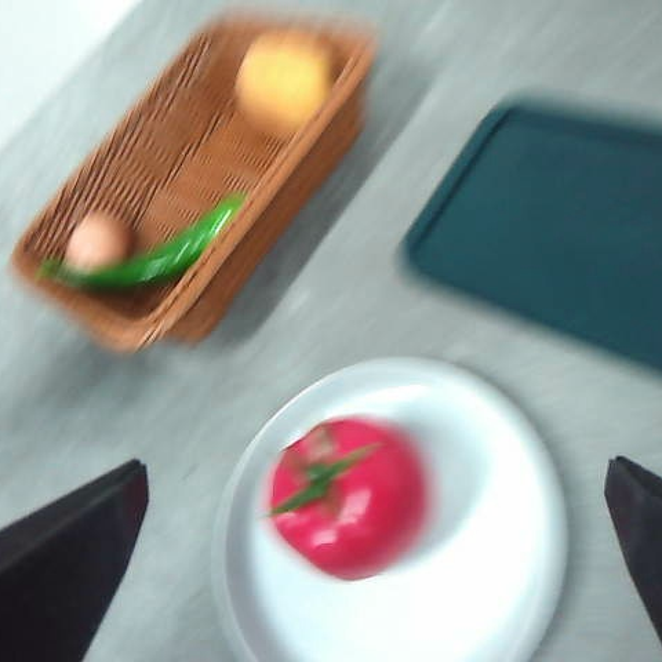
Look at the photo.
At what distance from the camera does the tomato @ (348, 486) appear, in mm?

I'd estimate 294 millimetres.

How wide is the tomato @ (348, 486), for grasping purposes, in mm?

74 millimetres or so.

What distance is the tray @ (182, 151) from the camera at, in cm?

It's about 53.7 centimetres away.

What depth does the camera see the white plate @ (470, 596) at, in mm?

304 millimetres or so.

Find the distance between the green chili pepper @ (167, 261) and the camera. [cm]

About 44.6 centimetres.

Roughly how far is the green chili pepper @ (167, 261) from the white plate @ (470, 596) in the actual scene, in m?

It's about 0.301 metres.

